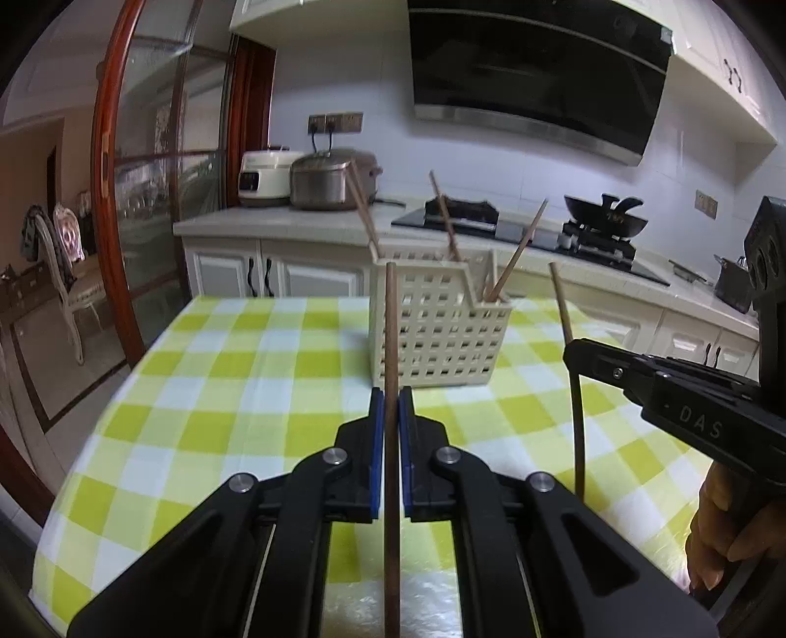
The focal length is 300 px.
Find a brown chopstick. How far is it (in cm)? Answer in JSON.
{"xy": [492, 295], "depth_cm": 32.7}
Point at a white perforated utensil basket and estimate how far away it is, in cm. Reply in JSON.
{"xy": [451, 333], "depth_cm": 30.7}
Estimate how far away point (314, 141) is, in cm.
115.0
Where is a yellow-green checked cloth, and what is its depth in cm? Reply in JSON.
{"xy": [252, 386], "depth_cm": 31.7}
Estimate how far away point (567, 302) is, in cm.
62.5
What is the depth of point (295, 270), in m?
0.79
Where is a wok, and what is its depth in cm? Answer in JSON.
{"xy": [607, 220], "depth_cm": 66.7}
